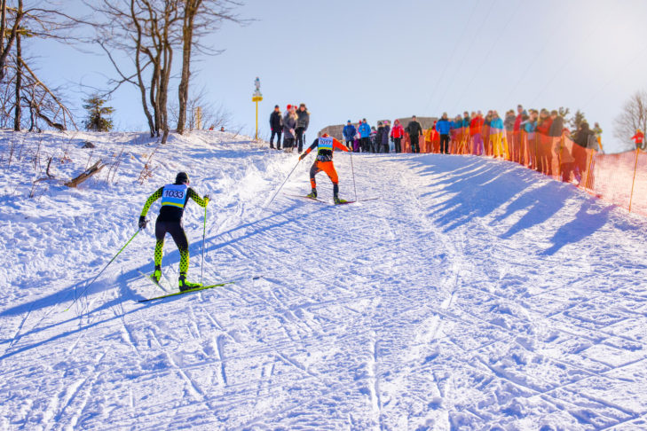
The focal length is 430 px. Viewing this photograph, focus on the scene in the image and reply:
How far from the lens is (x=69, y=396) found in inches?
143

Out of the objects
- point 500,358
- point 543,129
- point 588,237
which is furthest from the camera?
point 543,129

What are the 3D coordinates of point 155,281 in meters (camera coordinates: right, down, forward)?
(-2.47, 0.97, 6.25)

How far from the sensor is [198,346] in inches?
174

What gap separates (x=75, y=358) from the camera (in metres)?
4.27

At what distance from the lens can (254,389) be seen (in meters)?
3.62

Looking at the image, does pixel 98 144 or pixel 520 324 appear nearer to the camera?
pixel 520 324

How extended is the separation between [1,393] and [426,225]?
23.6 ft

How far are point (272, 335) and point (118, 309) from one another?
2.24 metres

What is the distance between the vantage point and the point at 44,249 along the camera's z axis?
736 centimetres

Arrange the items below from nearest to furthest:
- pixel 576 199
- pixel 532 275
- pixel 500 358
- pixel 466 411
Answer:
pixel 466 411 → pixel 500 358 → pixel 532 275 → pixel 576 199

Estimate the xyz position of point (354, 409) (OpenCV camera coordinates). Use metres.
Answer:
(0.24, 1.50, 3.29)

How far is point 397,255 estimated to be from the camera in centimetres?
711

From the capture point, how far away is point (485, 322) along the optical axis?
4.62 meters

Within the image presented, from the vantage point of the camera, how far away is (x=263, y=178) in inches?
515

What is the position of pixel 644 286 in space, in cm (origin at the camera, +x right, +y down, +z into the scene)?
(397, 88, 525)

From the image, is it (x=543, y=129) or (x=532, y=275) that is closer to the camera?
(x=532, y=275)

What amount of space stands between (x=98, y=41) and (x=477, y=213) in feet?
50.2

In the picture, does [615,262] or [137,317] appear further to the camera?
[615,262]

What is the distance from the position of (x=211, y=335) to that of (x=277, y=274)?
6.39 ft

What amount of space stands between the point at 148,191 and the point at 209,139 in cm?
905

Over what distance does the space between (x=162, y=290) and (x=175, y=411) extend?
2980mm

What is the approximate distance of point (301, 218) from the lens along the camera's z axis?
957 cm
